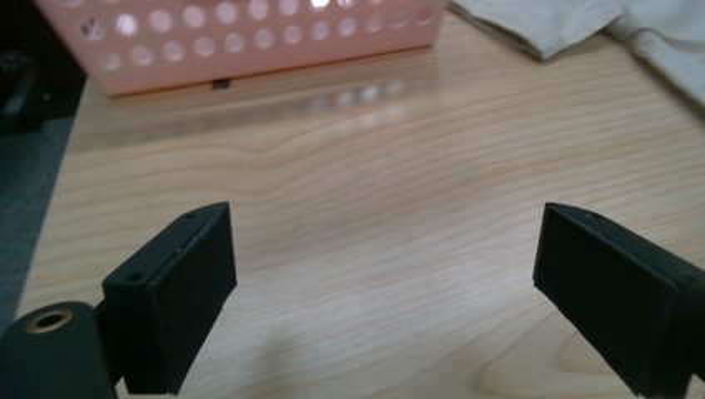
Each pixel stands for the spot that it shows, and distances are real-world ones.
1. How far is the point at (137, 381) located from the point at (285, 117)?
about 14.4cm
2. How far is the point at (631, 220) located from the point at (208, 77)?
about 21.6cm
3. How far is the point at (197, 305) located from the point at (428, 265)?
about 8.9cm
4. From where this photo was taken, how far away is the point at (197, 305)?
about 7.3cm
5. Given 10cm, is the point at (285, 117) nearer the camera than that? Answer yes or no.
no
